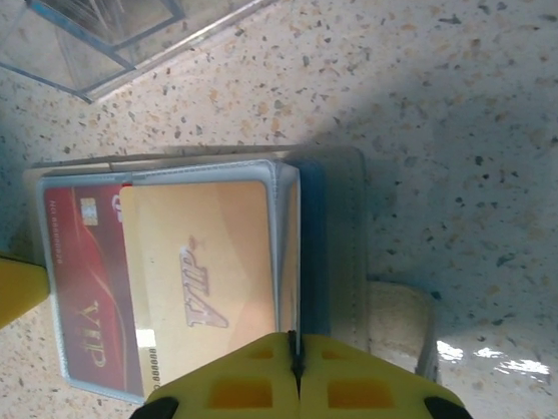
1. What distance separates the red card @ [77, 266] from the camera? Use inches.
approx. 6.5 inches
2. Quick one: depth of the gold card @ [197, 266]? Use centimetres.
approx. 13.5 centimetres
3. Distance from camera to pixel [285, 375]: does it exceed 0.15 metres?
no
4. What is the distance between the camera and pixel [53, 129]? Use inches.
approx. 7.0 inches
